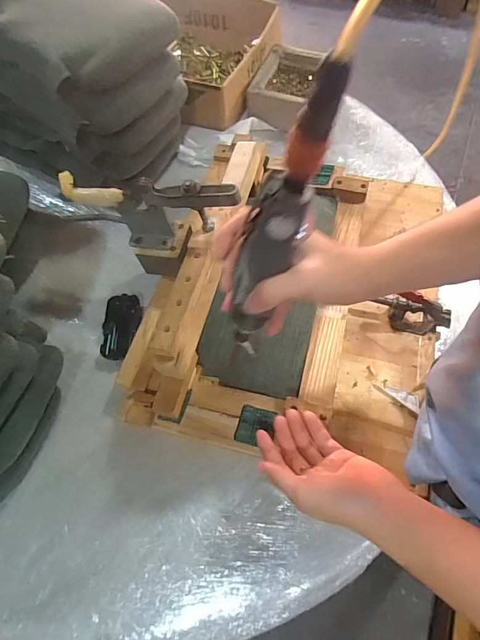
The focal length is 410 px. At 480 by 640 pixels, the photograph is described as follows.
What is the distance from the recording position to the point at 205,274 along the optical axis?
0.54 meters

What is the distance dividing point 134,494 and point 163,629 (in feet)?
0.51

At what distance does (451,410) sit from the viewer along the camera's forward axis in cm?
36.8

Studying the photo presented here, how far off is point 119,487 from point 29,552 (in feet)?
0.42

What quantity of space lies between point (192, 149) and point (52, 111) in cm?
29.0

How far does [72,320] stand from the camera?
2.277 ft

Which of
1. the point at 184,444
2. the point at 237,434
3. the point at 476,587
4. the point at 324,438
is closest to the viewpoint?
the point at 476,587

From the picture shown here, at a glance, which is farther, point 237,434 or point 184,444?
point 184,444

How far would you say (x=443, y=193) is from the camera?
0.75 m

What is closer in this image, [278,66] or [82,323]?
[82,323]

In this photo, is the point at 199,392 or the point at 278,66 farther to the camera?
the point at 278,66

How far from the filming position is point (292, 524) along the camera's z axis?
530 millimetres

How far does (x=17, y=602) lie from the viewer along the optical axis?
19.47 inches

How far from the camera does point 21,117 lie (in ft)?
2.33

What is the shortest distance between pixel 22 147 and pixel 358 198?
2.055ft

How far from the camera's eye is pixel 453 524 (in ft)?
1.14

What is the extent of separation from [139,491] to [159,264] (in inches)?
12.65

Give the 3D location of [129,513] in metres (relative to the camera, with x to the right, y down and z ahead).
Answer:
(-0.145, 0.254, 0.541)

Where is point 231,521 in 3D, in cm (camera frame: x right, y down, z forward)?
(-1.1, 26.1, 53.4)

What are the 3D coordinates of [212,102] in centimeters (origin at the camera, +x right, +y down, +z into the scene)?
(-5.5, -43.8, 82.9)

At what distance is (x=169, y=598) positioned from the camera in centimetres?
49.6

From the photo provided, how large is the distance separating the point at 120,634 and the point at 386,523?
34.9 centimetres

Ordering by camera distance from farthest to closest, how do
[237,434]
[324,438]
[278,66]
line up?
[278,66] → [237,434] → [324,438]
